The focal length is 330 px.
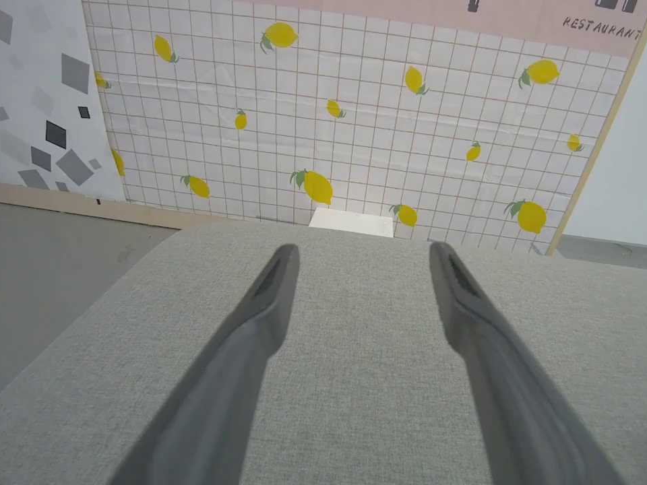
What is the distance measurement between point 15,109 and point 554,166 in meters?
1.46

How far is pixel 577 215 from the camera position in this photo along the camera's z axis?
1.03m

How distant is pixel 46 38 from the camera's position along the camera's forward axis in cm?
81.7

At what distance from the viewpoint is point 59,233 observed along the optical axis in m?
1.03

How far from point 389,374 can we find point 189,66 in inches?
33.87

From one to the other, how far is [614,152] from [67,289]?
5.122 ft

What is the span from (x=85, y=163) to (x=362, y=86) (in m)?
0.82

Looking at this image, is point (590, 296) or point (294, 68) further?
point (294, 68)

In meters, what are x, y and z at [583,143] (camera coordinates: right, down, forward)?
(0.636, -0.244, 0.745)

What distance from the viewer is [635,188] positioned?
0.95m

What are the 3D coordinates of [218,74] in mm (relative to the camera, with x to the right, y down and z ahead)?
(-255, -411, 808)

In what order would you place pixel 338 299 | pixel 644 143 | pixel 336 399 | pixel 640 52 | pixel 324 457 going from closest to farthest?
pixel 324 457, pixel 336 399, pixel 338 299, pixel 640 52, pixel 644 143

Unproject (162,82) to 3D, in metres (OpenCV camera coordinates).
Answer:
(-0.403, -0.402, 0.838)

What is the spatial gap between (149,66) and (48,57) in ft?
0.89

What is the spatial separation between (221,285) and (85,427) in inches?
5.63

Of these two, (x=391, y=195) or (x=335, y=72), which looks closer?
(x=335, y=72)

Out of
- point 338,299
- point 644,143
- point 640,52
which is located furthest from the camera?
point 644,143

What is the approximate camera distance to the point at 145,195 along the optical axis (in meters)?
1.02

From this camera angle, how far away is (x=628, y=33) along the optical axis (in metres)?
0.62

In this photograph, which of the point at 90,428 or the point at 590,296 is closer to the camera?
the point at 90,428

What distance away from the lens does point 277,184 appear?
93.8 centimetres

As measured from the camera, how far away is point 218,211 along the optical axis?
3.315 ft

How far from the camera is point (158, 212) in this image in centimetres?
104.7
